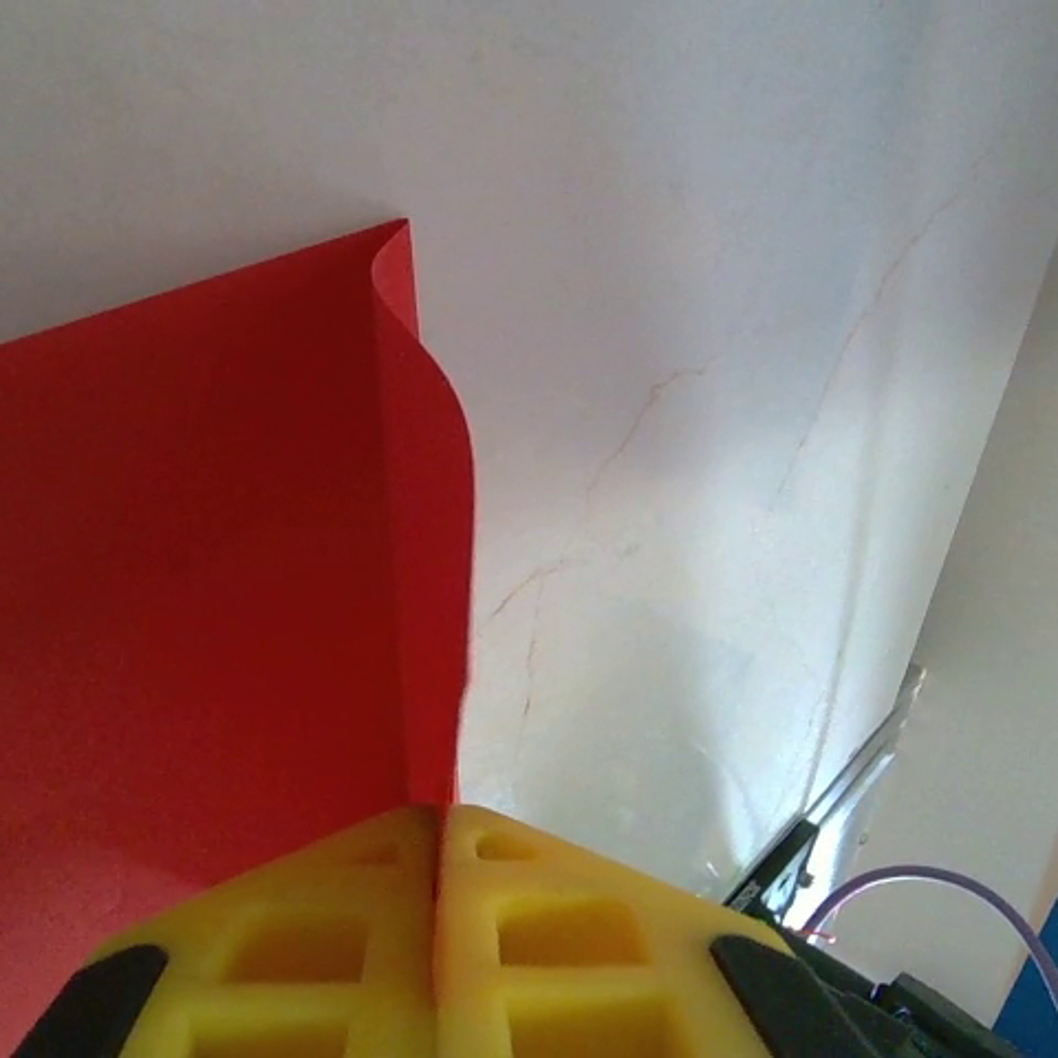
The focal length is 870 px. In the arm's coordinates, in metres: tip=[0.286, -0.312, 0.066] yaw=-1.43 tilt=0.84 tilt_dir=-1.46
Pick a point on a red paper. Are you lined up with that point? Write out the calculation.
Red paper: pixel (93, 600)
Where the gripper would land if lowered straight down: (195, 682)
Gap right in the image ≈ -0.011 m
Gap up in the image ≈ 0.019 m
Image right, in the arm's axes = (cos(yaw), sin(yaw)) = (cos(-1.43), sin(-1.43)) = (0.140, -0.990)
Image up, in the arm's axes = (-sin(yaw), cos(yaw)) = (0.990, 0.140)
Move = gap right × image right + gap up × image up = -0.011 × (0.140, -0.990) + 0.019 × (0.990, 0.140) = (0.017, 0.014) m
Target = tip + move = (0.286, -0.312) + (0.017, 0.014) = (0.303, -0.298) m
Length of the move = √(0.017² + 0.014²) = 0.022 m
Lined up (within 0.02 m)? 0.022 ≥ 0.02, so no
